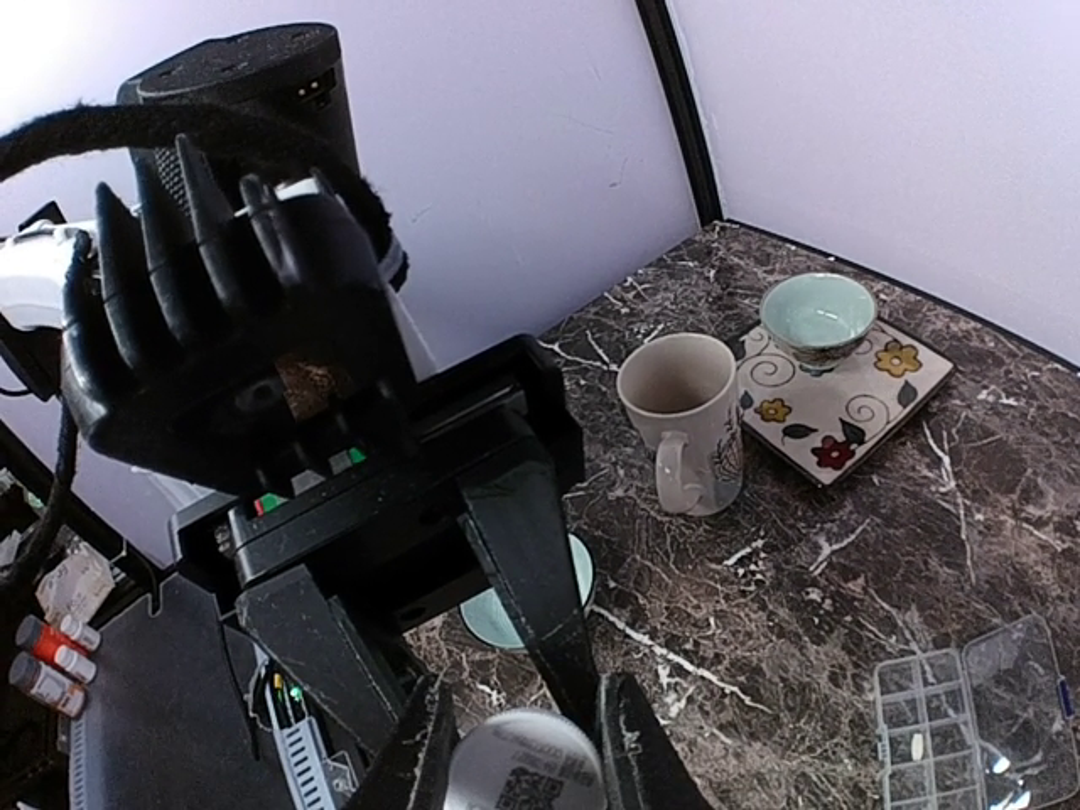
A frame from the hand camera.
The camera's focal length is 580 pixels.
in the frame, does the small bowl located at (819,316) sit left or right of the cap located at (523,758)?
right

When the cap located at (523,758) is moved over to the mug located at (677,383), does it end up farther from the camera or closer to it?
farther

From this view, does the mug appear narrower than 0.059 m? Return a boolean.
false

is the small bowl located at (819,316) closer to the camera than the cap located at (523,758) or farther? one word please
farther

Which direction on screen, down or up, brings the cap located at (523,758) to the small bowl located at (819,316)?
up

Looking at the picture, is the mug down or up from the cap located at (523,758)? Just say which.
up

